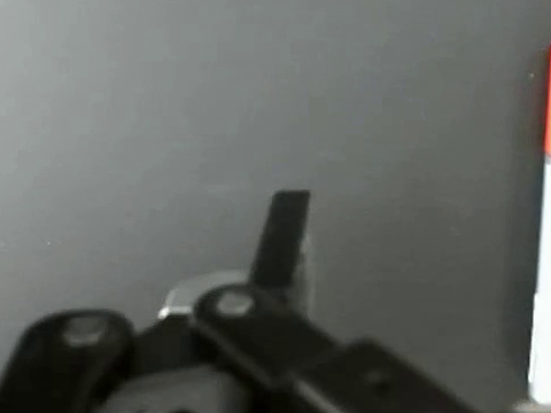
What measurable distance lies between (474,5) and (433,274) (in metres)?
0.091

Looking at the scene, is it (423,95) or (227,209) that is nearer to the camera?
(423,95)

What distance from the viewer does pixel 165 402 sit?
0.118 metres

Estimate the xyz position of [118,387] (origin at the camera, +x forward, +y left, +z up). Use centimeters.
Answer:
(10.7, 1.8, -2.1)

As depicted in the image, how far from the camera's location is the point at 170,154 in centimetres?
27.3

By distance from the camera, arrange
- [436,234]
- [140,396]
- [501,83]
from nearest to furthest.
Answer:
[140,396] < [501,83] < [436,234]

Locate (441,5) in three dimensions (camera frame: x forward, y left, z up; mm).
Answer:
(247, -50, 61)

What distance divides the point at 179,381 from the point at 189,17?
0.531 feet

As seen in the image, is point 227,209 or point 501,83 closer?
point 501,83

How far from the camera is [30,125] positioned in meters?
0.274

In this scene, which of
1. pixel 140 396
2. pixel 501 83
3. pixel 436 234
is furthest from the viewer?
pixel 436 234

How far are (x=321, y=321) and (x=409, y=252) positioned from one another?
0.039 metres

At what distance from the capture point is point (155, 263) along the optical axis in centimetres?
28.8

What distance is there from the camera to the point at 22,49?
10.44 inches

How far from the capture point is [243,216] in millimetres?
279

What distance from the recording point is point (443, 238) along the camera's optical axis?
275 mm

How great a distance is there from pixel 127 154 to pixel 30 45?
44mm

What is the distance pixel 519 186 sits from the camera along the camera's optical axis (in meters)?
0.266

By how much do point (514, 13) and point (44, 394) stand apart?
191mm

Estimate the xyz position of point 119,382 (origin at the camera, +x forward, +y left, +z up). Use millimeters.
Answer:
(107, 18, -21)

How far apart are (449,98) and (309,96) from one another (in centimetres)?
4.4

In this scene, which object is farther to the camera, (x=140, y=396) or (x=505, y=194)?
(x=505, y=194)

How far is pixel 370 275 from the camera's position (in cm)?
28.3
